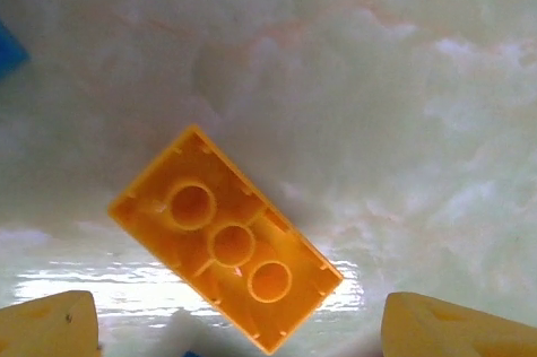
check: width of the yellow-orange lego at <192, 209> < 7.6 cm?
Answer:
yes
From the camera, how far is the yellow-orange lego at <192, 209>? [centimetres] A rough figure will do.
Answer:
Somewhere near 12 cm.
